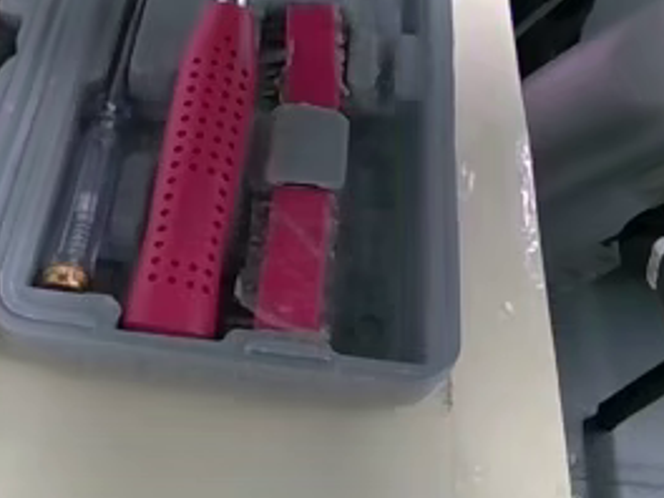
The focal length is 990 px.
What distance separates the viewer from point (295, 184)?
10.62 inches

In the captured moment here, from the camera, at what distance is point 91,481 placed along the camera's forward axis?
22.8 cm

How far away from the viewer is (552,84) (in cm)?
50.5

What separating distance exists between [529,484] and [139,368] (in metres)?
0.099

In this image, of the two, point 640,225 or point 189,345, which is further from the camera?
point 640,225

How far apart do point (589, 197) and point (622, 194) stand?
0.016m

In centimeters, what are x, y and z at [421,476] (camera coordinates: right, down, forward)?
(2.1, 5.4, 24.3)

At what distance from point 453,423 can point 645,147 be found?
0.254m

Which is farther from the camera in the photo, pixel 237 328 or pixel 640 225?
pixel 640 225

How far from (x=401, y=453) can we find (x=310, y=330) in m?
0.037

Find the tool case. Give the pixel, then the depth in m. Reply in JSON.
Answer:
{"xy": [235, 345], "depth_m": 0.243}

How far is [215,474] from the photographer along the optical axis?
235 millimetres

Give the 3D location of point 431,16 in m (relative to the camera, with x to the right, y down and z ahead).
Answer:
(0.031, -0.074, 0.312)

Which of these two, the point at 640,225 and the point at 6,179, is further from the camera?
the point at 640,225

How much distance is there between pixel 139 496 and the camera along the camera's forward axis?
22.9cm

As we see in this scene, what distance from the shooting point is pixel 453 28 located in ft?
1.120

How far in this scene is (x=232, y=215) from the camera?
10.36 inches

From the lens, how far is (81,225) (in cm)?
26.1
